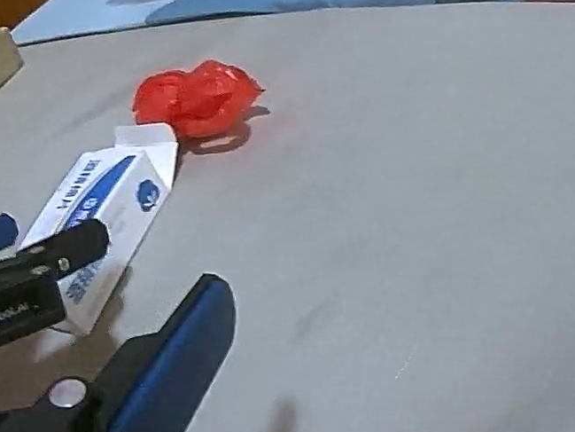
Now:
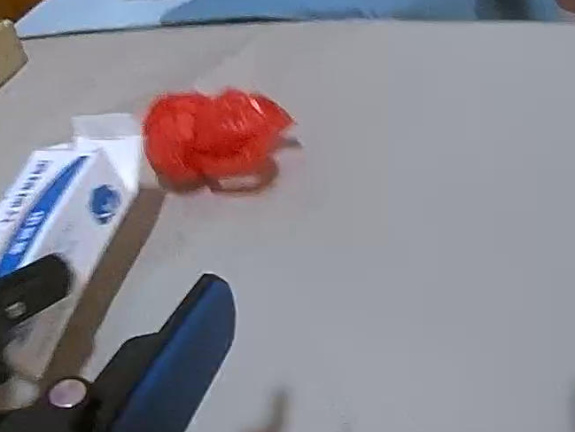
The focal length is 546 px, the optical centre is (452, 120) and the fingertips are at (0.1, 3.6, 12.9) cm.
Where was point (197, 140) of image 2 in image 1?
[180, 106]
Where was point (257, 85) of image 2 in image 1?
[231, 60]
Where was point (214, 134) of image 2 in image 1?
[195, 99]
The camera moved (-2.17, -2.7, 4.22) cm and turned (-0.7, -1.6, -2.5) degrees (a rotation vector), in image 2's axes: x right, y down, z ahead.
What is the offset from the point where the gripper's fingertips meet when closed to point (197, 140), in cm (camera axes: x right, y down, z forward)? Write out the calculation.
Same point in image 1: (180, 106)
Lens distortion: noticeable, but triangulation still works here
Without the rotation = (180, 106) rotated by (0.7, 1.6, 2.5) degrees = (200, 88)
Parallax in y = 88 - 140 = -52 px
Pixels from centre = 88 - 120 = -32 px
Depth = (focal length × move down - pixels from centre × move ahead) / parallax = (546 × (-2.7) - (-32) × 4.22) / (-52) = (-1474.2 - (-135.04)) / (-52) = -1339.16 / (-52) = 25.8 cm
Right of the camera ≈ -13.1 cm
Down from the camera ≈ 1.0 cm
Offset = (right, down, depth) - fingertips = (-13.1, 1.0, 25.8) - (0.1, 3.6, 12.9) = (-13.2, -2.6, 12.9) cm
Would the fingertips close on that exact spot? no
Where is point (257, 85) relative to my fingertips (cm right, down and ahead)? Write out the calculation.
Same point in image 1: (231, 60)
Lens distortion: too large to triangulate
Depth by eye ≈ 34.3 cm
Right of the camera ≈ -12.9 cm
Down from the camera ≈ -2.3 cm
Offset = (right, down, depth) - fingertips = (-12.9, -2.3, 34.3) - (0.1, 3.6, 12.9) = (-13.0, -5.9, 21.4) cm
Would the fingertips close on that exact spot? no
